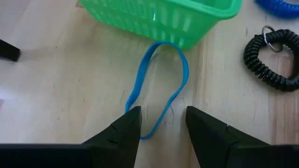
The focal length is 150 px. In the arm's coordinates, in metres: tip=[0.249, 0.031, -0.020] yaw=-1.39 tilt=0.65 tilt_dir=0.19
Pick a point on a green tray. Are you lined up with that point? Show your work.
Green tray: pixel (163, 18)
Spot straight below the gripper: (164, 111)
Error right in the image ~ -0.002 m
Error up in the image ~ 0.050 m
Image right, in the arm's axes = (cos(yaw), sin(yaw)) = (cos(-1.39), sin(-1.39)) = (0.180, -0.984)
Image up, in the arm's axes = (-sin(yaw), cos(yaw)) = (0.984, 0.180)
Move = error right * image right + error up * image up = -0.002 * (0.180, -0.984) + 0.050 * (0.984, 0.180) = (0.049, 0.011) m
Target = tip + move = (0.249, 0.031) + (0.049, 0.011) = (0.298, 0.042) m
Distance to move = sqrt(0.049**2 + 0.011**2) = 0.050 m
Lined up (within 0.02 m)? 0.050 >= 0.02, so no
